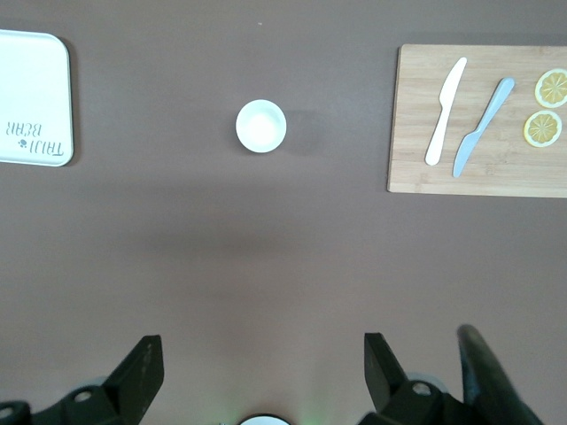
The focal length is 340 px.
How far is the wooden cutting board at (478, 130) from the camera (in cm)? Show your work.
True size ≈ 23.7 cm
Edge pixels: (477, 194), (481, 46)
Size in the image = sqrt((481 - 477)^2 + (194 - 46)^2) = 148 px
Depth = focal length * true size / size in the image = 340 * 23.7 / 148 = 54.4 cm
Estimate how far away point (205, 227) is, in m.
0.633
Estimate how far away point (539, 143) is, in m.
0.561
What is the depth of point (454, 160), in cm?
57.4
